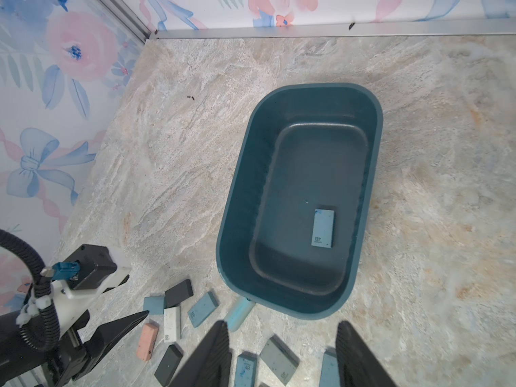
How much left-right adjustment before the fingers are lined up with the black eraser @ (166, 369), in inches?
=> Around 6.7 in left.
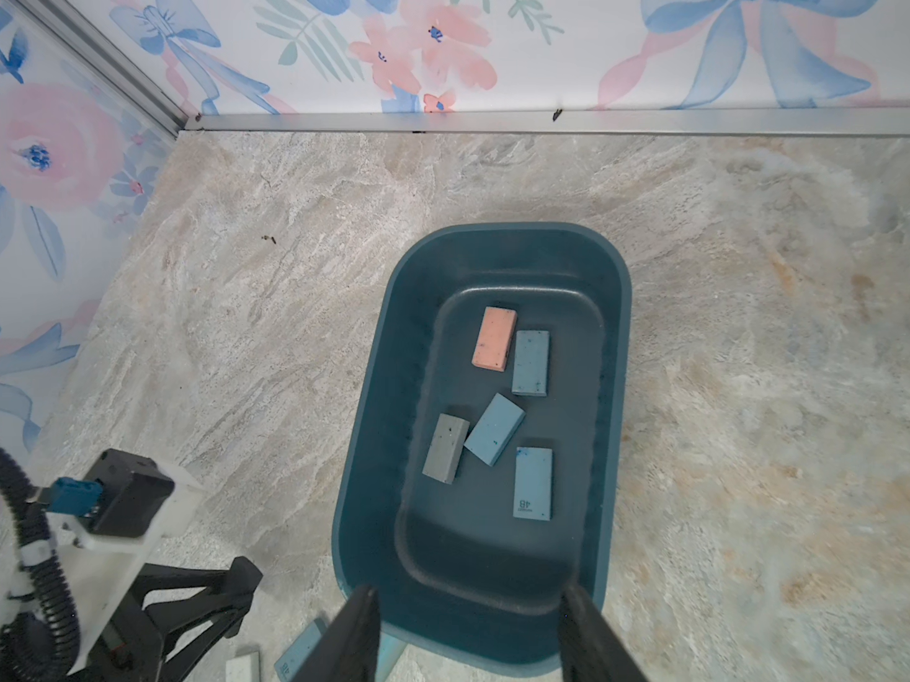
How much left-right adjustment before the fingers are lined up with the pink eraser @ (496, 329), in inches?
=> Around 0.6 in right.
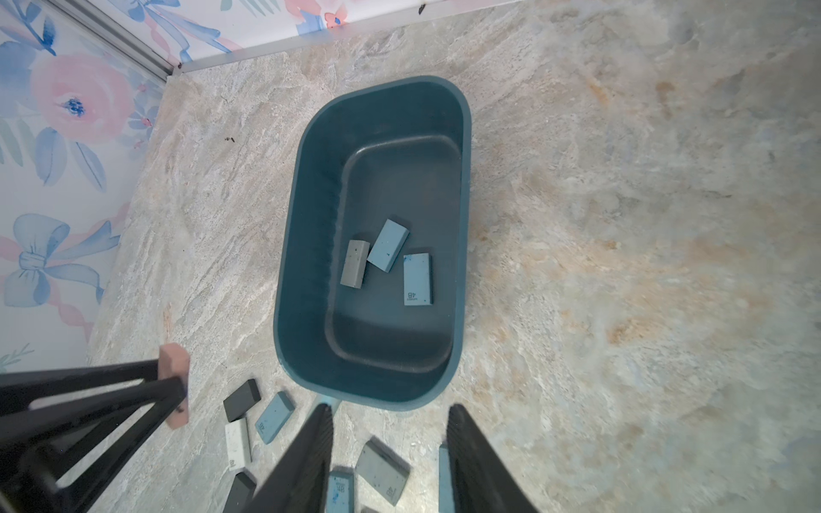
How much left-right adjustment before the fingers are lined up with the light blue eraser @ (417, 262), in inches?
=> Around 0.8 in right.
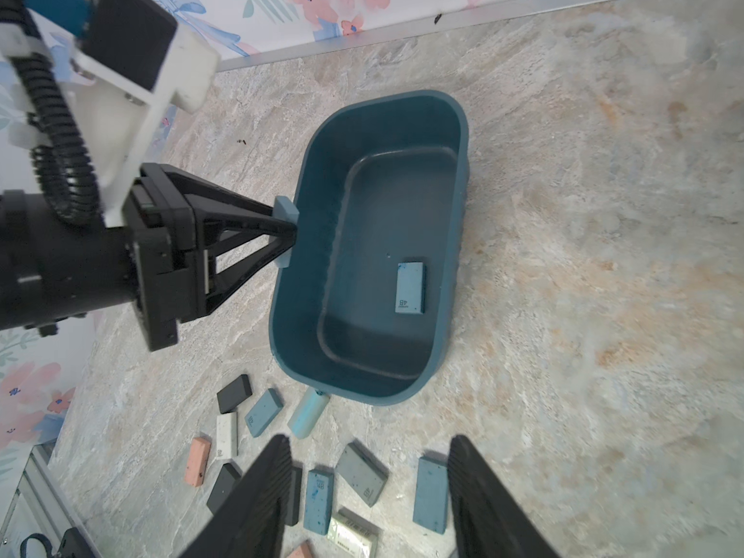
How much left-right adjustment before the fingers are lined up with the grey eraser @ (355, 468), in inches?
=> Around 0.6 in left.
